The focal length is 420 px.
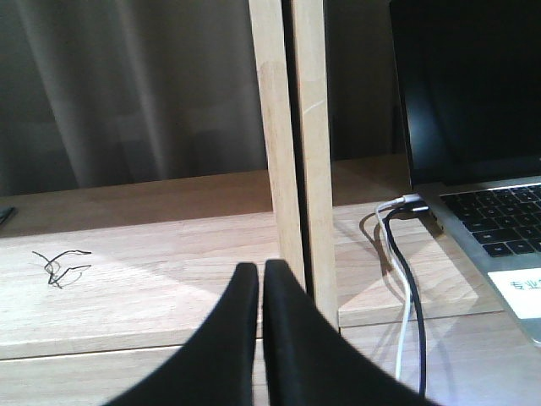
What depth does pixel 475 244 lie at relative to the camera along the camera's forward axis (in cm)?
37.6

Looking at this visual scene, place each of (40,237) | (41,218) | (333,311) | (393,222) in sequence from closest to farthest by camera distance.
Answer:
(333,311) < (393,222) < (40,237) < (41,218)

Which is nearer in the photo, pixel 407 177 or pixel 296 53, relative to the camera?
pixel 296 53

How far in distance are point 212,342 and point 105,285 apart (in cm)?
36.5

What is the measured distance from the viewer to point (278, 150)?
276mm

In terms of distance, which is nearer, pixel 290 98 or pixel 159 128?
pixel 290 98

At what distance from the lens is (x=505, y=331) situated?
0.35 meters

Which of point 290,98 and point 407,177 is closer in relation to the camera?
point 290,98

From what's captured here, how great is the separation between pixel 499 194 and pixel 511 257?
4.24 inches

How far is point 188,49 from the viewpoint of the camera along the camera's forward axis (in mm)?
617

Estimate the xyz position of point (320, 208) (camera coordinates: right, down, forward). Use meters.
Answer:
(0.043, 0.016, 0.300)

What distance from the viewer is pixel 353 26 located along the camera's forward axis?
23.16 inches

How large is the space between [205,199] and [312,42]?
33.3 centimetres

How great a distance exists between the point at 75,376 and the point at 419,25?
49.7 cm

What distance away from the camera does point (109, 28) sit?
0.60 metres

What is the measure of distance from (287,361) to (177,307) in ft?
1.03

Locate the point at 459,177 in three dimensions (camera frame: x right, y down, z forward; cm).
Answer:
(22.6, -1.0, 48.1)

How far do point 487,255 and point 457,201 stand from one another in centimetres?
9.0

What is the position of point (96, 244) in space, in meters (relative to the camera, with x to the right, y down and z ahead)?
(-0.185, 0.065, 0.479)

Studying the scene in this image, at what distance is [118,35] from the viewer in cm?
60.3

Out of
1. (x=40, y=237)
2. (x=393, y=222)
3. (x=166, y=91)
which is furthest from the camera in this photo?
(x=166, y=91)

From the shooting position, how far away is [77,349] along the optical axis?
0.36m

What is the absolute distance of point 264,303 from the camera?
10.2cm
